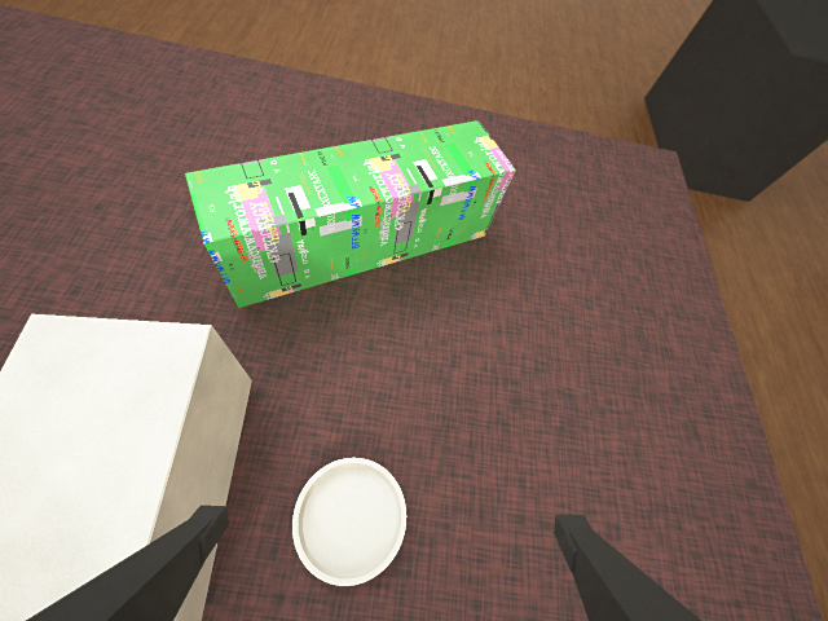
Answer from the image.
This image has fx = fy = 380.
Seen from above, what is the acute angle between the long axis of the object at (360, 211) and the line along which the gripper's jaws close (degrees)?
26 deg
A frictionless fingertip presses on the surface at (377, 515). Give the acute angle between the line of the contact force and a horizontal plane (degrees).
90 deg
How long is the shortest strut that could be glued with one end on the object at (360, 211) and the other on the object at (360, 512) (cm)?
14.8 centimeters
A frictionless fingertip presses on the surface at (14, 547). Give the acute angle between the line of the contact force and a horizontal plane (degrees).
90 deg
